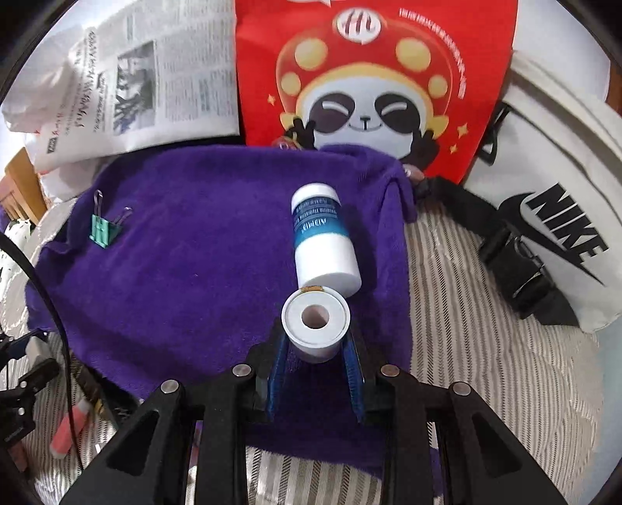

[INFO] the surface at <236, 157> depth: 7.7 inches
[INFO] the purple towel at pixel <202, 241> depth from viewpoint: 6.7 inches
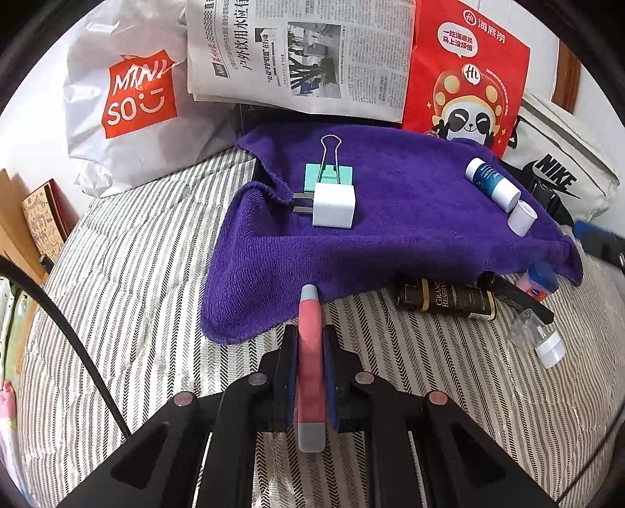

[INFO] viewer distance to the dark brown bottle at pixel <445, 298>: 5.1 inches
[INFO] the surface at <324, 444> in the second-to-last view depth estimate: 3.7 inches
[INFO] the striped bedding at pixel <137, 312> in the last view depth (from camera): 5.1 inches
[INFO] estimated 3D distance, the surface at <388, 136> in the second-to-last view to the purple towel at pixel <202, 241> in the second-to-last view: 7.0 inches
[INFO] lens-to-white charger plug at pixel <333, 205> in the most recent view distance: 6.1 inches
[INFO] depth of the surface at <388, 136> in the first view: 7.0 inches
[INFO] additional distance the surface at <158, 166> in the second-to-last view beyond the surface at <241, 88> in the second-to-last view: 1.6 inches
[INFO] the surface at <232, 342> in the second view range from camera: 4.7 inches
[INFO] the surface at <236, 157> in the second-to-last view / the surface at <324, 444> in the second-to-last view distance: 9.0 inches
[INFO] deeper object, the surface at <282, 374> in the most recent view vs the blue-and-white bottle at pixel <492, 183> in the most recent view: the blue-and-white bottle at pixel <492, 183> in the most recent view
